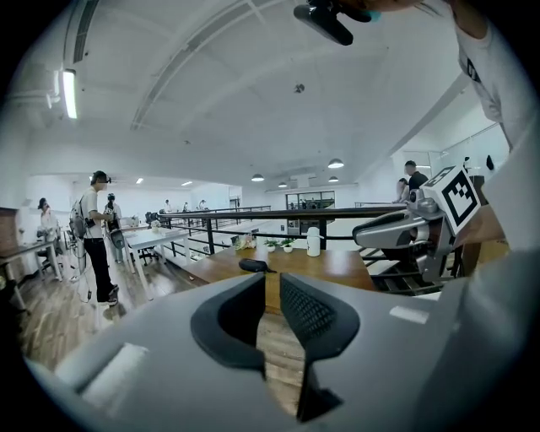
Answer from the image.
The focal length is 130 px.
Q1. What's the range from the camera to the long brown wooden table @ (337,265)? Reply in plain English.
A1. Roughly 0.61 m from the viewpoint.

Q2. Report the point-to-point distance between the long brown wooden table @ (337,265) and the white bottle @ (314,241). Reply in plain English.
A2. About 0.20 m.

Q3. what is distance of the point at (367,147) to the camera
Reply in plain English.
A3. Around 3.50 m.

